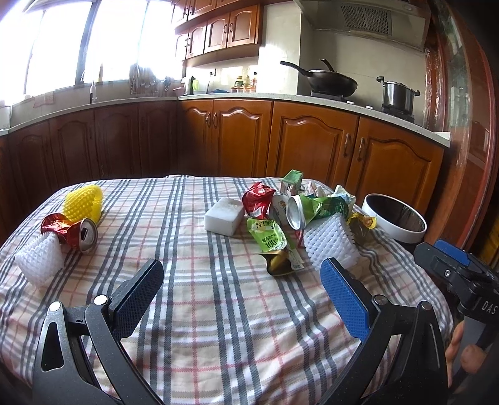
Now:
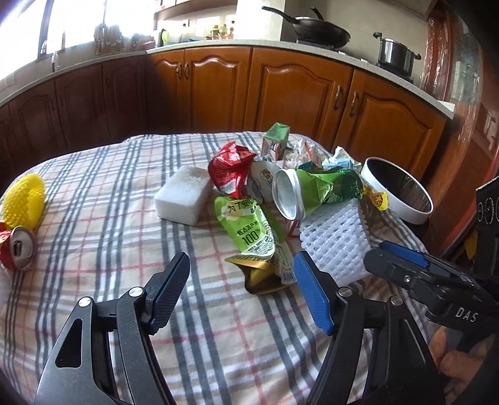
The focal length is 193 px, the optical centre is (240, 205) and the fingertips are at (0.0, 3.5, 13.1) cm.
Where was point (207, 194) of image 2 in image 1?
[241, 217]
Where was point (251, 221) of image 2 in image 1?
[272, 234]
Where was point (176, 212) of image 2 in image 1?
[220, 225]
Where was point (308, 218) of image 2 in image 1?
[308, 227]
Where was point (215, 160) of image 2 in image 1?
[247, 193]
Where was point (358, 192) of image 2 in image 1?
[342, 209]
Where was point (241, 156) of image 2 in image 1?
[266, 190]
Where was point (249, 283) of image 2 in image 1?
[270, 268]
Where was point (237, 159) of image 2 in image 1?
[263, 192]
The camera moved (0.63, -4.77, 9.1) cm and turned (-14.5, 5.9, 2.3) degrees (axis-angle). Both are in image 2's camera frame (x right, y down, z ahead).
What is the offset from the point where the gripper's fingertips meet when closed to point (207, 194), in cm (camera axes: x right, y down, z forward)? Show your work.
In image 1: (241, 217)
Lens distortion: small
Without the rotation = (241, 217) rotated by (14.5, -5.9, -2.3) degrees = (220, 168)
Parallax in y = 168 - 194 = -26 px
Pixels from centre = 168 - 205 = -37 px
Depth = (focal length · move down - pixels from centre · move ahead) / parallax = (193 · (-4.77) - (-37) · 9.1) / (-26) = (-920.61 - (-336.7)) / (-26) = -583.91 / (-26) = 22.5 cm
Right of the camera = (x - centre x) · depth / focal length = (207 - 240) · 22.5 / 193 = -3.8 cm
Down from the camera = (y - centre y) · depth / focal length = (194 - 205) · 22.5 / 193 = -1.3 cm
From the fingertips = (right, down, depth) - fingertips = (-3.8, -1.3, 22.5) - (0.0, 3.5, 13.1) = (-3.8, -4.8, 9.4) cm
Would closing now pinch that exact spot? no
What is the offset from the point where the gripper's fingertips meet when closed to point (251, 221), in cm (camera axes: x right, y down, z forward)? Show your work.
In image 1: (272, 234)
Lens distortion: small
Without the rotation = (272, 234) rotated by (14.5, -5.9, -2.3) degrees = (252, 184)
Parallax in y = 184 - 221 = -37 px
Pixels from centre = 184 - 205 = -21 px
Depth = (focal length · move down - pixels from centre · move ahead) / parallax = (193 · (-4.77) - (-21) · 9.1) / (-37) = (-920.61 - (-191.1)) / (-37) = -729.51 / (-37) = 19.7 cm
Right of the camera = (x - centre x) · depth / focal length = (251 - 240) · 19.7 / 193 = 1.1 cm
Down from the camera = (y - centre y) · depth / focal length = (221 - 205) · 19.7 / 193 = 1.6 cm
From the fingertips = (right, down, depth) - fingertips = (1.1, 1.6, 19.7) - (0.0, 3.5, 13.1) = (1.1, -1.9, 6.6) cm
Would closing now pinch that exact spot? no
